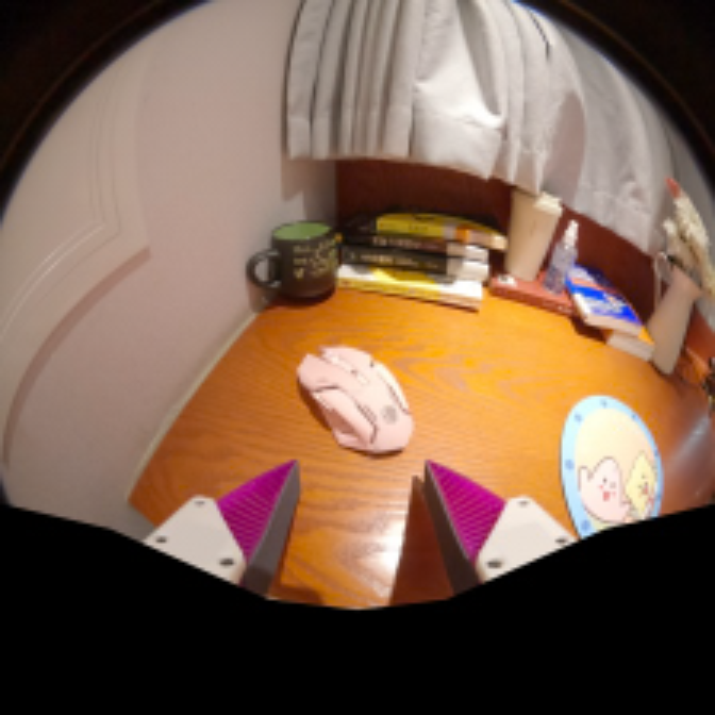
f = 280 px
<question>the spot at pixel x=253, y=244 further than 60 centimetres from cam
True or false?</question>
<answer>false</answer>
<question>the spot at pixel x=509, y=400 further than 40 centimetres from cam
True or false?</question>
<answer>false</answer>
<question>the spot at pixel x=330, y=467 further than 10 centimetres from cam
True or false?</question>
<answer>true</answer>
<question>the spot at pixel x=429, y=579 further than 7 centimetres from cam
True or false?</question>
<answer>true</answer>
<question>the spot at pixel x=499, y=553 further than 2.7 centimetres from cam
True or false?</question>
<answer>true</answer>
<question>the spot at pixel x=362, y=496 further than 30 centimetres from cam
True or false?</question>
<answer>false</answer>
